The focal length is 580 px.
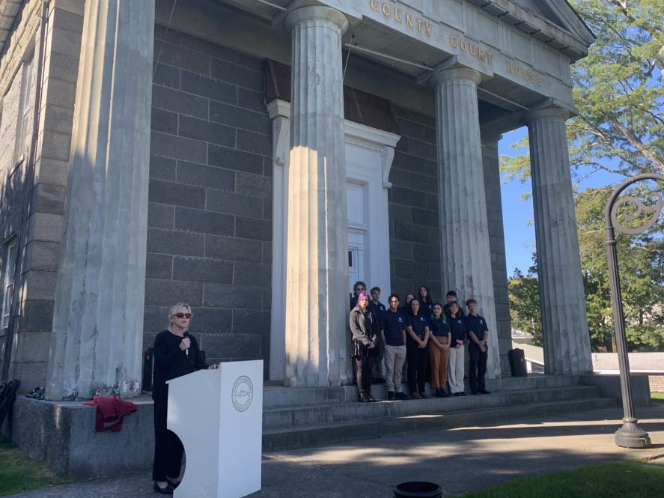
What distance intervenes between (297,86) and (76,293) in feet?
19.2

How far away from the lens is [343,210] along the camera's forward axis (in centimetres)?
1115

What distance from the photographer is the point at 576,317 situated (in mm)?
15362

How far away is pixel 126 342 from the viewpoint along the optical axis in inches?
319

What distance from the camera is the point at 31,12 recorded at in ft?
43.0

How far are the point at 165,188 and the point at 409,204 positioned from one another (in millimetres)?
7464

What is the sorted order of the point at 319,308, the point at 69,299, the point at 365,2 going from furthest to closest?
the point at 365,2 → the point at 319,308 → the point at 69,299

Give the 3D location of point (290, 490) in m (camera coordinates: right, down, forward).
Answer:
(-0.43, 2.47, 5.99)

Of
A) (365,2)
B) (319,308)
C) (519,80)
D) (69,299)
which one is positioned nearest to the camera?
(69,299)

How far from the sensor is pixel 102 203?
825 cm

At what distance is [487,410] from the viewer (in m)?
11.1

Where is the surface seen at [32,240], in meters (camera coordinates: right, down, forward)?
(-5.32, -0.15, 10.38)

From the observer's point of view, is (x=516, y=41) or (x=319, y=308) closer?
(x=319, y=308)

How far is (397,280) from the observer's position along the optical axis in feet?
52.8

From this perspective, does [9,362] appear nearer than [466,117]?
Yes

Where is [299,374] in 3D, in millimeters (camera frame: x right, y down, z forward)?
(-576, 2206, 10222)

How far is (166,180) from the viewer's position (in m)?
12.3

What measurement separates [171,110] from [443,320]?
7.38 meters

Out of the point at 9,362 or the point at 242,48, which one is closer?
the point at 9,362

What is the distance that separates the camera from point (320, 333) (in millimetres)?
10363

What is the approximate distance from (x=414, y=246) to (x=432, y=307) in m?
4.94

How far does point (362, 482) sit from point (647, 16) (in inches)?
1080

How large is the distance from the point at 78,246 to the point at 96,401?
229 cm
